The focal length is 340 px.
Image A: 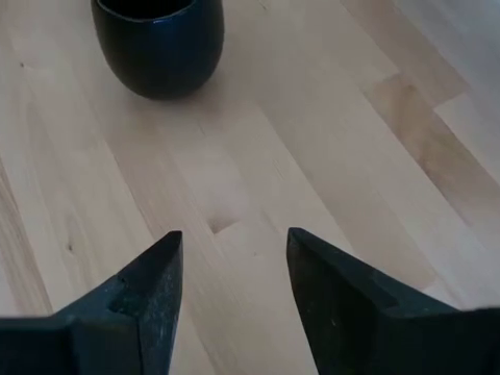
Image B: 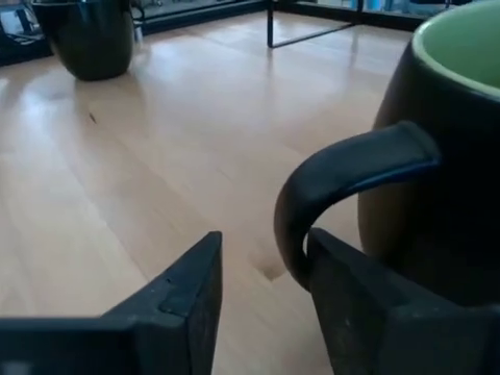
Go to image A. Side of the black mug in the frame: left.
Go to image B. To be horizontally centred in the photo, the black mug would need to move left.
